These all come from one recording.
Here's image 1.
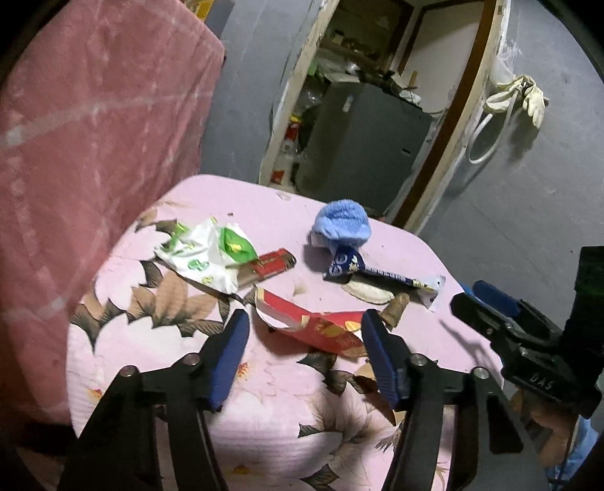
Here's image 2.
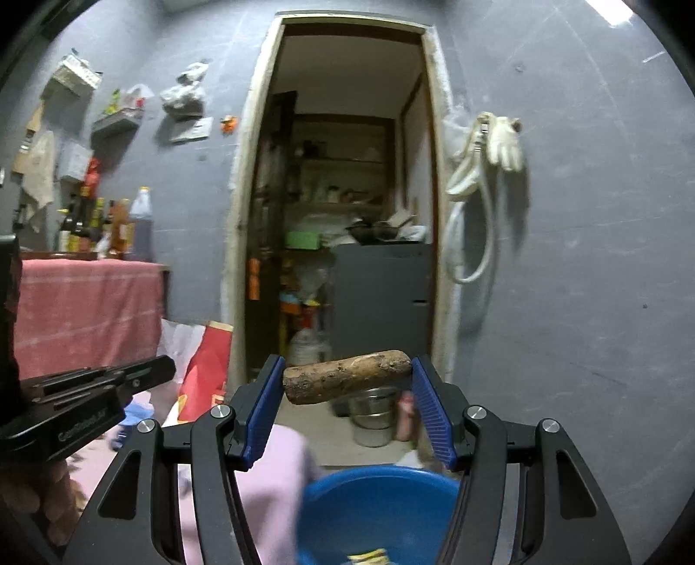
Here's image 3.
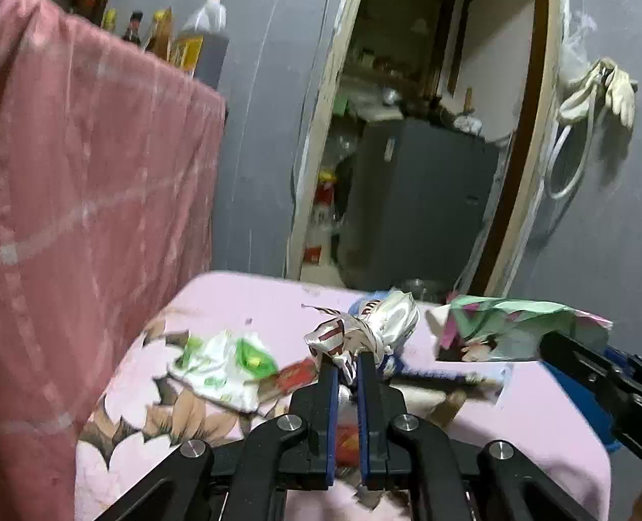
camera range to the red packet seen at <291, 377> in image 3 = 0.23 meters
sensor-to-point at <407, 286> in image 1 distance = 0.26 meters
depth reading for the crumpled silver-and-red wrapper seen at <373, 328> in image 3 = 0.14 meters
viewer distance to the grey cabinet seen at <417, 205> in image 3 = 1.22 meters
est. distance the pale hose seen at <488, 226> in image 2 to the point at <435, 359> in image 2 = 0.49 meters
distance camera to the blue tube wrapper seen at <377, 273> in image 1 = 0.22 meters
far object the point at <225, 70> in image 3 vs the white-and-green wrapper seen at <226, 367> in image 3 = the point at <225, 70> in image 3
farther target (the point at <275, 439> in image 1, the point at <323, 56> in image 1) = the point at <323, 56> in image 1
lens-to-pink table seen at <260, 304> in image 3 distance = 0.35 meters
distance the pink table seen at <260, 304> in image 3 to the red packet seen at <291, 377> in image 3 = 0.13 meters
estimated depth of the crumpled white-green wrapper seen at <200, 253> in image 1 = 0.17 meters
